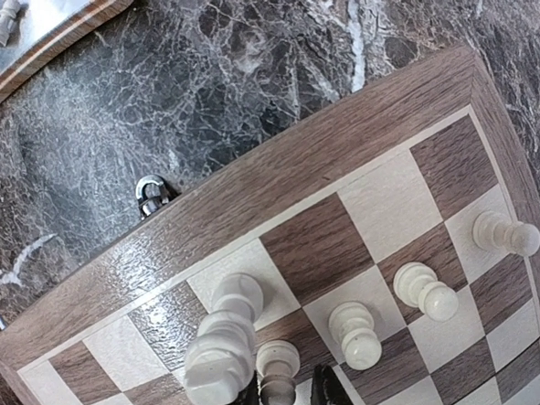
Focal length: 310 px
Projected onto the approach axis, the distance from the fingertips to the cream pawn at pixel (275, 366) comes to 7 mm.
